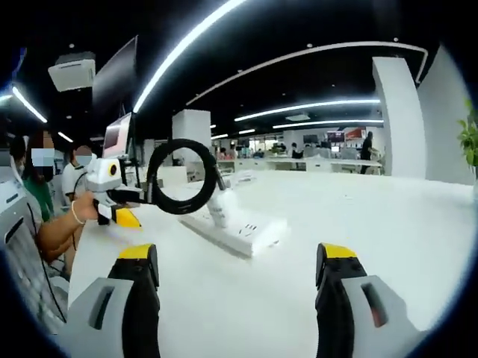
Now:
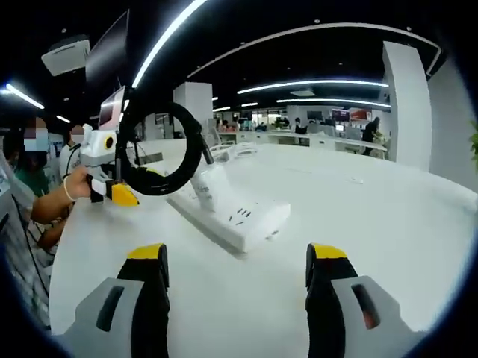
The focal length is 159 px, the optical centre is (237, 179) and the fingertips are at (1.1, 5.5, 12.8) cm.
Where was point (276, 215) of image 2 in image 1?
[277, 227]
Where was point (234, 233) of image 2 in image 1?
[243, 242]
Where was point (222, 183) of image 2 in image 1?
[232, 204]
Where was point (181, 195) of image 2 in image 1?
[193, 217]
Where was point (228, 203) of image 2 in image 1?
[238, 221]
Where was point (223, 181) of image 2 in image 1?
[234, 202]
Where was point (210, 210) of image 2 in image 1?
[223, 227]
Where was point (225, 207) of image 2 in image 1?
[235, 224]
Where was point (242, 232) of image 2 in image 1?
[250, 241]
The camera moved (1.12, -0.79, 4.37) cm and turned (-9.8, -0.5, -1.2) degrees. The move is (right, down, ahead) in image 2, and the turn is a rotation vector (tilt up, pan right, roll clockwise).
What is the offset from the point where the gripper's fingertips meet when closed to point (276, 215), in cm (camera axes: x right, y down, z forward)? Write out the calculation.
In image 1: (277, 227)
Lens distortion: too large to triangulate
Depth ~ 17.6 cm
Right of the camera ~ 4.5 cm
Down from the camera ~ 4.3 cm
Offset = (right, down, depth) - fingertips = (4.5, 4.3, 17.6) - (1.1, 5.5, 12.8) = (3.4, -1.2, 4.8) cm
Between the fingers? no
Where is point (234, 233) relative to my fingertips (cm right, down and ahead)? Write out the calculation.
In image 1: (243, 242)
Lens distortion: too large to triangulate
Depth ~ 14.7 cm
Right of the camera ~ -0.3 cm
Down from the camera ~ 5.2 cm
Offset = (right, down, depth) - fingertips = (-0.3, 5.2, 14.7) - (1.1, 5.5, 12.8) = (-1.4, -0.3, 1.9) cm
Between the fingers? no
